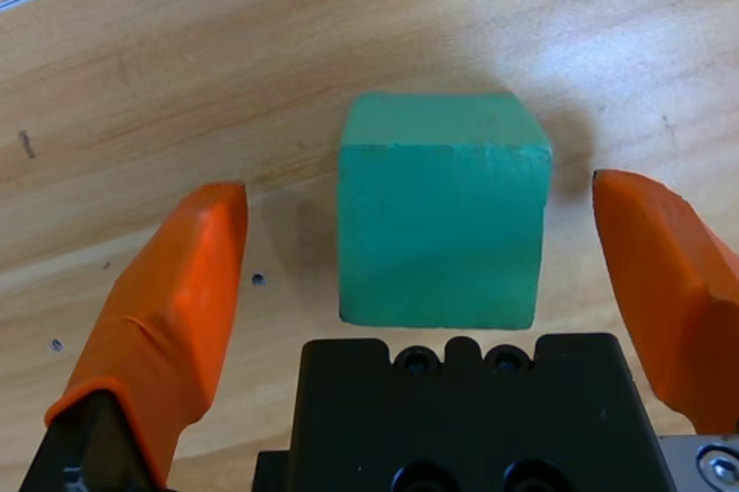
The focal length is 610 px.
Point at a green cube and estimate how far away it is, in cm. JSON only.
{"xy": [443, 205], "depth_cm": 11.7}
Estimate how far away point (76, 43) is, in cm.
14.9
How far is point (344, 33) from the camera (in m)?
0.146
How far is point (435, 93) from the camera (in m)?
0.150
